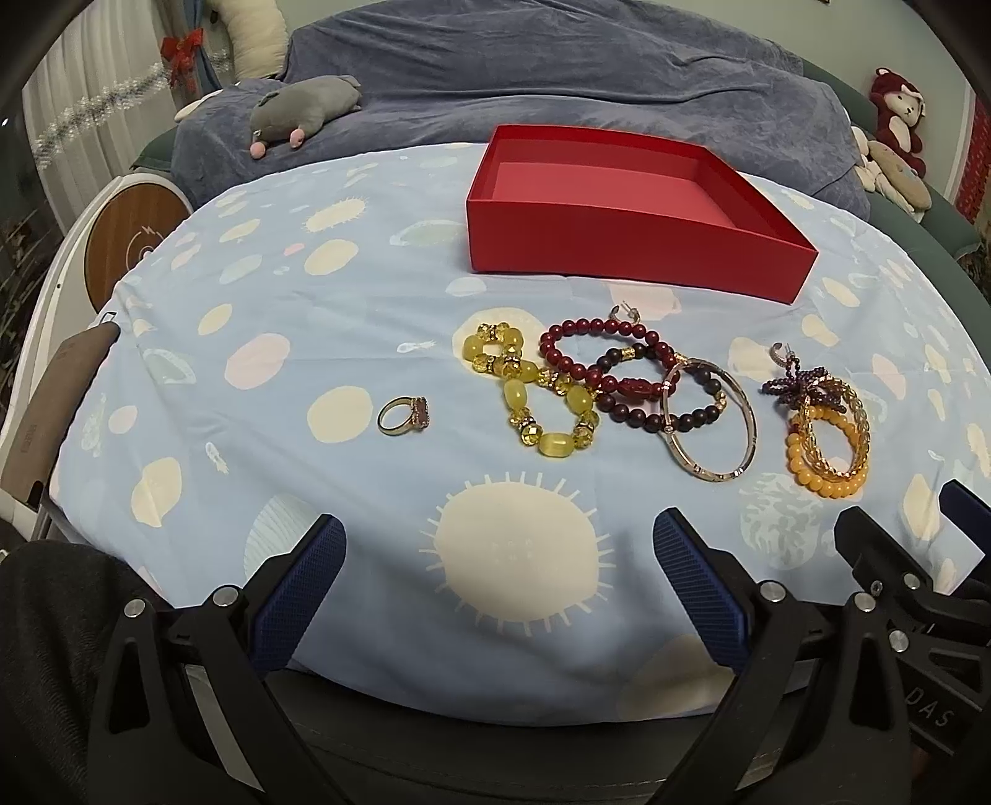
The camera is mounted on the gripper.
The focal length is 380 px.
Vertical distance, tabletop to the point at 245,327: 0 mm
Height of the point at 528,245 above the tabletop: 21 mm
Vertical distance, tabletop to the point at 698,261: 22 mm
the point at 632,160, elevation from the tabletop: 15 mm
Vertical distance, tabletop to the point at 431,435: 0 mm
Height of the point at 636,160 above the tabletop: 16 mm
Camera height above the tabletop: 138 mm
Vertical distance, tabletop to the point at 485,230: 32 mm
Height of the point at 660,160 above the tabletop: 21 mm
